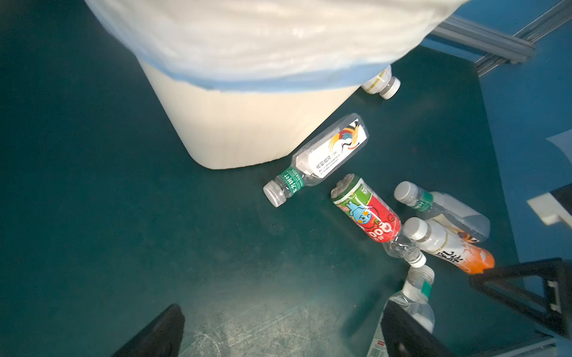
- TCP to the white cap at (273, 191) along tool axis: 21.9cm
- the white cap at (273, 191) horizontal side vs hand: left
